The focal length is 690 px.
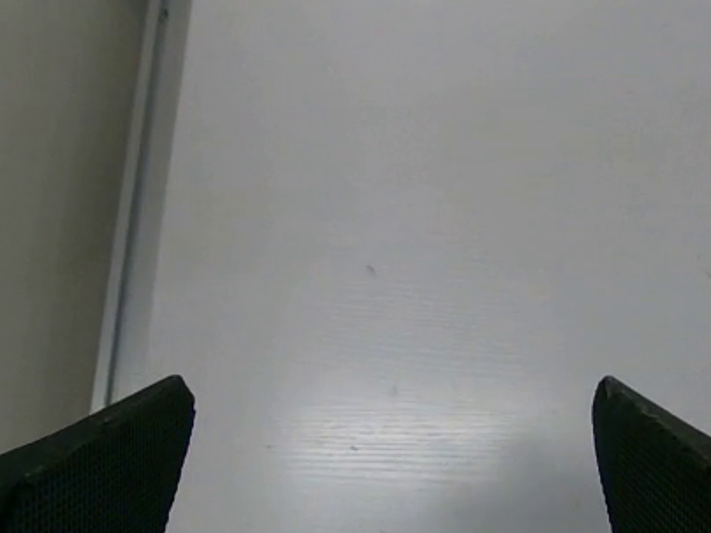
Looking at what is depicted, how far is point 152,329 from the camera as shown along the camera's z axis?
48.7 cm

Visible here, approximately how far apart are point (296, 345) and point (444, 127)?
0.180 m

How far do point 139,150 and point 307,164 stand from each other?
0.457 ft

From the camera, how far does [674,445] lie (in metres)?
0.097

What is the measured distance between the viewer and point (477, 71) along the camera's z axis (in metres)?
0.486

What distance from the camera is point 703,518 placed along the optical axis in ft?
0.275

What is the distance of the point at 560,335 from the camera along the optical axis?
0.423 meters

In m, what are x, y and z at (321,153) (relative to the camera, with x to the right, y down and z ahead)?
(-0.023, -0.078, 0.496)

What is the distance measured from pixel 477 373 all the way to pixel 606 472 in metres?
0.303

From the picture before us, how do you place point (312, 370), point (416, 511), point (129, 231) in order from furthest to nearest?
point (129, 231) > point (312, 370) > point (416, 511)

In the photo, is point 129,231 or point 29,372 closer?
point 29,372

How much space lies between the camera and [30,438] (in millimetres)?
464

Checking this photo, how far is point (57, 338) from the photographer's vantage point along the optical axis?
1.615 feet

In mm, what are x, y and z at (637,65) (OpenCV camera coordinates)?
(191, -136, 460)

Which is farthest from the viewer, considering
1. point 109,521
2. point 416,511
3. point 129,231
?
point 129,231

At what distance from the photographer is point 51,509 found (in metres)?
0.094

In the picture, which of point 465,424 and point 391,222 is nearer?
point 465,424

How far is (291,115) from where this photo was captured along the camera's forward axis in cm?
51.0

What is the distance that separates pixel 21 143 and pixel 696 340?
44.2 centimetres

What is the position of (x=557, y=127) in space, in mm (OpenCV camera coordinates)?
(136, -93, 461)

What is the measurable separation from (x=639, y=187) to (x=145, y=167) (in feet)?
1.168

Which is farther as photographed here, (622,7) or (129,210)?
(129,210)

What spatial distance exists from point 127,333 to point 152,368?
0.040 meters
